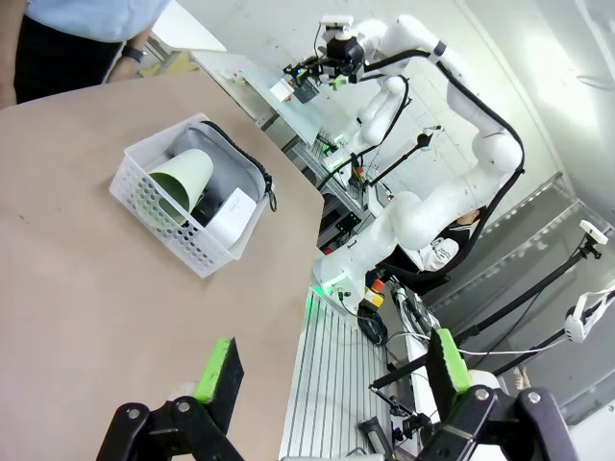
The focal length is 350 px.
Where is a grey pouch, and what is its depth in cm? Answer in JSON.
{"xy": [237, 168], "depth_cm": 62.0}
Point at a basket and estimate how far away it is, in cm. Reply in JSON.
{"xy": [133, 186], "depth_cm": 42.6}
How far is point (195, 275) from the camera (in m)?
0.489
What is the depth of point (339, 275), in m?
1.053
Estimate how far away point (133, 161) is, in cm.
40.5
